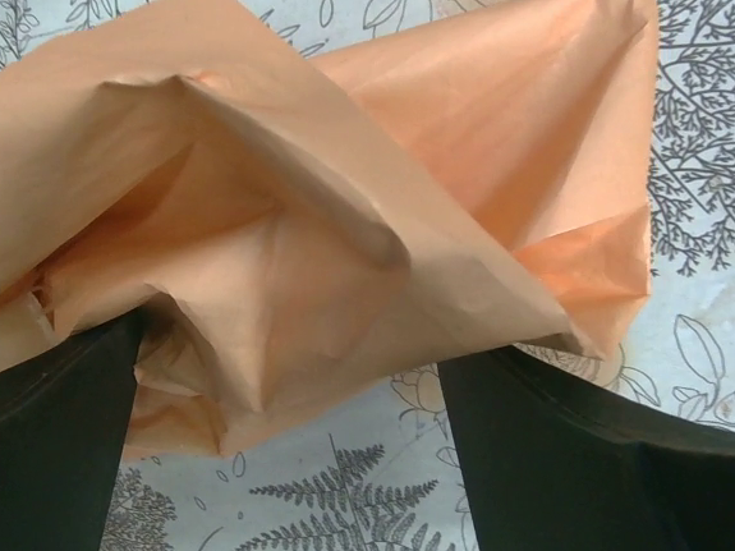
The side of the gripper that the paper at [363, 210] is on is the right.
